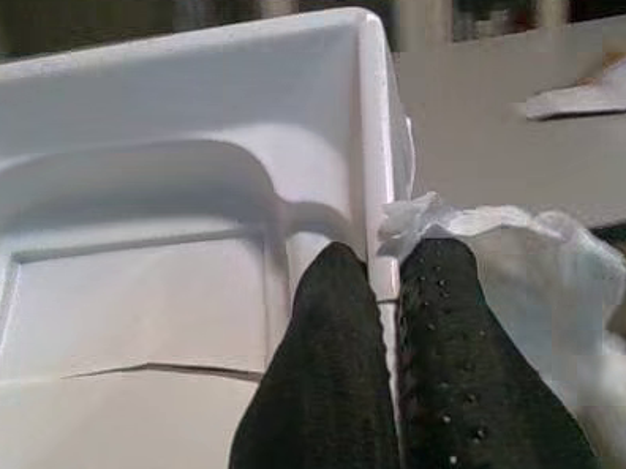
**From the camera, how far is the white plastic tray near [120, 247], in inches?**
5.3

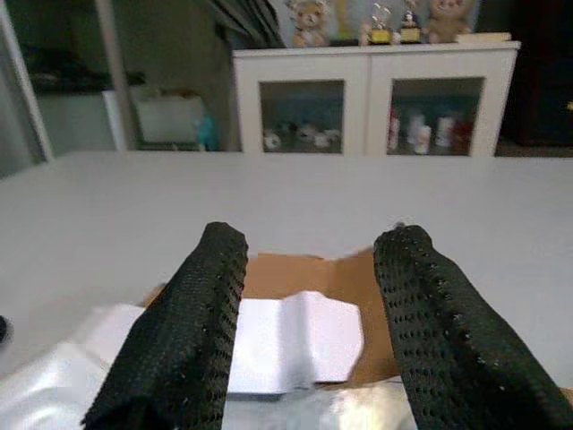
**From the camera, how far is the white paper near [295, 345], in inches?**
8.4

